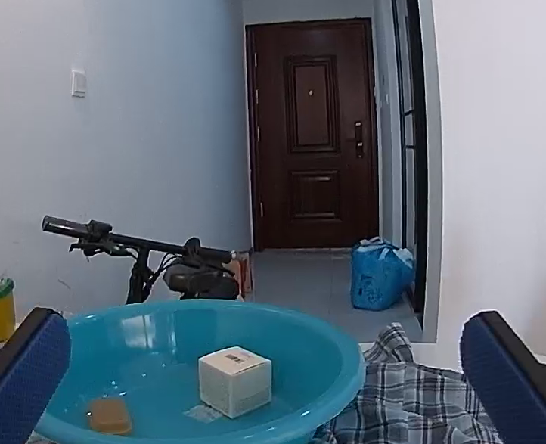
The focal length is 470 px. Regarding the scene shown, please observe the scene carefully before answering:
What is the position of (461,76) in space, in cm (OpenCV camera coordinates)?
(68.3, -51.1, 151.6)

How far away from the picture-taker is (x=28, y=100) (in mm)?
1216

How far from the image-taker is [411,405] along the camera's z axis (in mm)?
463

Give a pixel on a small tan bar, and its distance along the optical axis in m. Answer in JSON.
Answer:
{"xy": [110, 414], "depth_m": 0.438}

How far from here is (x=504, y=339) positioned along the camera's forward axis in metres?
0.091

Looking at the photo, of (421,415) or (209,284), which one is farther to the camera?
(209,284)

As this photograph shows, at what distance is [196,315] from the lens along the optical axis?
0.583 meters

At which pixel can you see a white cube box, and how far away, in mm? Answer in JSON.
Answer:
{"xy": [235, 380], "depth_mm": 470}

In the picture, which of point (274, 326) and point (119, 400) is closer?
point (119, 400)

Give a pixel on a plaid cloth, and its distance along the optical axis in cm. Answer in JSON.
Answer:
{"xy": [423, 437], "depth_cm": 39.9}

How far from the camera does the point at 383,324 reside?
8.577ft

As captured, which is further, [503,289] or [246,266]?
[246,266]

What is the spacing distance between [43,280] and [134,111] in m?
0.939

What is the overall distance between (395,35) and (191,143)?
1686 mm

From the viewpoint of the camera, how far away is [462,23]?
148.0cm

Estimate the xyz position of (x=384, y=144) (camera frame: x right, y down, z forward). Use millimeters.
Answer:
(951, -652, 3845)

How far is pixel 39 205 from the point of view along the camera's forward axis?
1297mm

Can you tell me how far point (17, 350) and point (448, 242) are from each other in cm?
169.3

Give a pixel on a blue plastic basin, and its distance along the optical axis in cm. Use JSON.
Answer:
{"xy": [325, 398], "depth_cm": 33.7}

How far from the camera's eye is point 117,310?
1.824ft

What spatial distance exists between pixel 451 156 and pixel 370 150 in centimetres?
270.8
